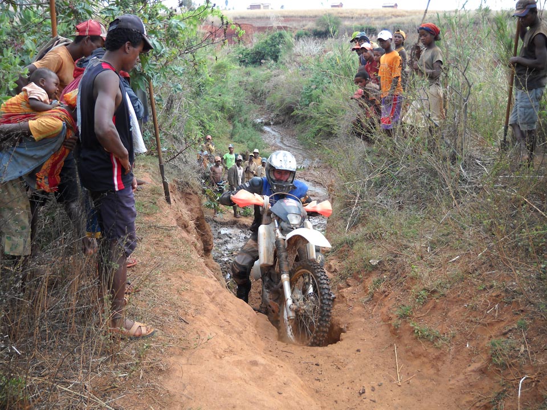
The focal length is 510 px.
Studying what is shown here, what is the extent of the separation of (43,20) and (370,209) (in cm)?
505

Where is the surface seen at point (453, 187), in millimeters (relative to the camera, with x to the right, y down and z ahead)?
(2301, -229, 6508)

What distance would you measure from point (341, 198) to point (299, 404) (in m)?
5.32

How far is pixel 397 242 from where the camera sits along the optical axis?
6.35 m

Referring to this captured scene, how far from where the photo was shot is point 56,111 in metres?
3.53

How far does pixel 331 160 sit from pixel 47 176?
6589 millimetres

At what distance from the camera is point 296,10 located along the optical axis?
61844mm

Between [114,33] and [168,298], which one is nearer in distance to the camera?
[114,33]

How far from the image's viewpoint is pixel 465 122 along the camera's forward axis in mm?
6961

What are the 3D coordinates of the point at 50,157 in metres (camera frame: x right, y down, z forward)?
(-1.55, -0.33, 3.55)

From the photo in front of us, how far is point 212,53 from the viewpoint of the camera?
66.6 feet

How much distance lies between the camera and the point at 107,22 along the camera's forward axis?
7.50 metres

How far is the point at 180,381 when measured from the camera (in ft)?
10.6

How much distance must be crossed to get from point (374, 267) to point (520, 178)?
206cm

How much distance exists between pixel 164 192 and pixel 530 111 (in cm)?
495

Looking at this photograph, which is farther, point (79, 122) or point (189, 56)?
point (189, 56)

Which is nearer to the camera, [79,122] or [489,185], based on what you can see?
[79,122]

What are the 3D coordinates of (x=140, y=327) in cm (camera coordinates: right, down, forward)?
(-93, 86, 357)

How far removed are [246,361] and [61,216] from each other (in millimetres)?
1728

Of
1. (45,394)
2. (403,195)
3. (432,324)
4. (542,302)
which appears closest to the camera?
(45,394)

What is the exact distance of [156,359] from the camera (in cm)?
336

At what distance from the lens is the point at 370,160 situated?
8.13m

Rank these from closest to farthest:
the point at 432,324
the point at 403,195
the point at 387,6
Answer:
the point at 432,324
the point at 403,195
the point at 387,6
